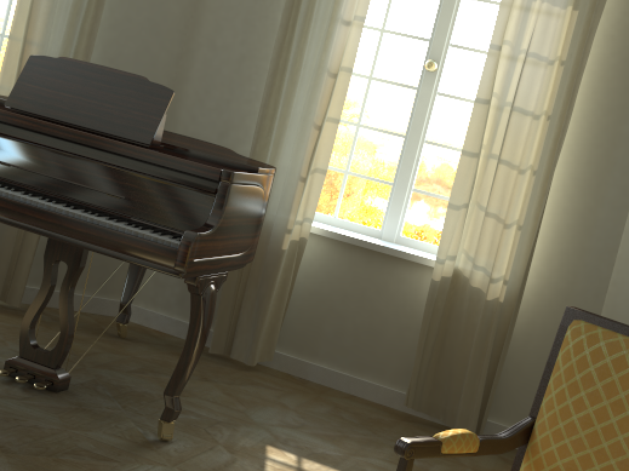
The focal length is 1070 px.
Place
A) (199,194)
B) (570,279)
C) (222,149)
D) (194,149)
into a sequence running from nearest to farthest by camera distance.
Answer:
1. (199,194)
2. (194,149)
3. (222,149)
4. (570,279)

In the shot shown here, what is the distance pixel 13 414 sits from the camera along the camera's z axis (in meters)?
4.29

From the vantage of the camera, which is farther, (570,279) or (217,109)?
(217,109)

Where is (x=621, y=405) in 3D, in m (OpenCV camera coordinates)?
(0.79, 0.44, 2.86)

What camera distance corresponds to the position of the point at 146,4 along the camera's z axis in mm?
6195

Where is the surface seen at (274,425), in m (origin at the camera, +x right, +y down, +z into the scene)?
(-0.19, 0.89, 5.10)

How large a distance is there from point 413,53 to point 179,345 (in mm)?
2179

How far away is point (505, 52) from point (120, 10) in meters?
2.21

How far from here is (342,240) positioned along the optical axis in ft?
19.9

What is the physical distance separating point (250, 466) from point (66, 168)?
1.44 m

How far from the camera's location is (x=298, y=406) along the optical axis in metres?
5.56

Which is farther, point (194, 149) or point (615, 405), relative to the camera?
point (194, 149)

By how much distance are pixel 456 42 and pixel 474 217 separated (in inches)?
43.3

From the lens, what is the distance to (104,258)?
640 centimetres

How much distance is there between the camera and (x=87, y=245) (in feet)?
13.7

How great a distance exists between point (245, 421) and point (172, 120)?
6.97 feet

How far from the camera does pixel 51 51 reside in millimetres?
5841

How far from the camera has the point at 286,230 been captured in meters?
5.91

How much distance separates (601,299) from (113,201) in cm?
275

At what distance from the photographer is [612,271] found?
572 cm

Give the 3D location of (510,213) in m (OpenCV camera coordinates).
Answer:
(1.02, -0.12, 5.64)

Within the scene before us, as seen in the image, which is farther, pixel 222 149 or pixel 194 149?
pixel 222 149

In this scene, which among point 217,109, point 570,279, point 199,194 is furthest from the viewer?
point 217,109
